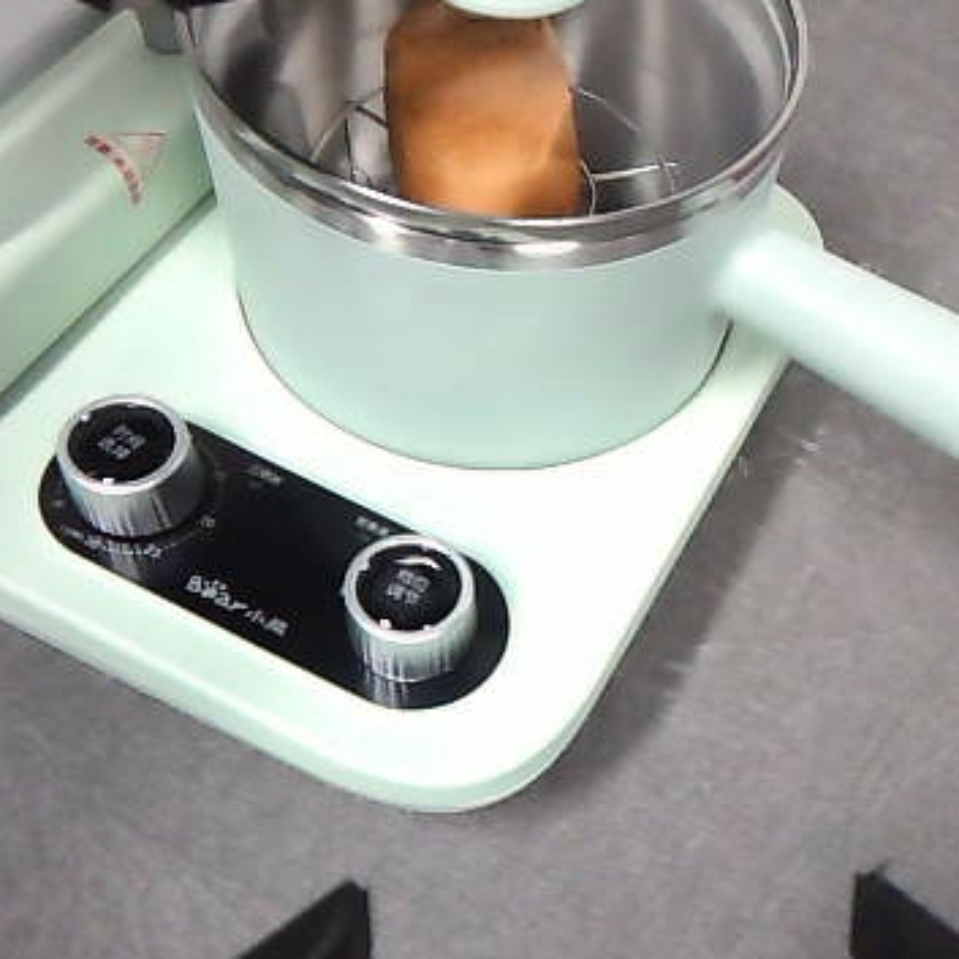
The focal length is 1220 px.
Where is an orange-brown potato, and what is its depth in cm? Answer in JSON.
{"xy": [487, 112], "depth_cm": 30.6}
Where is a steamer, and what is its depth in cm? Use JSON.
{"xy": [503, 335], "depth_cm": 30.7}
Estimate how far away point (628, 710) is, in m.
0.383
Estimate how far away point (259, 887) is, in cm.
34.2
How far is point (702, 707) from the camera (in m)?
0.386
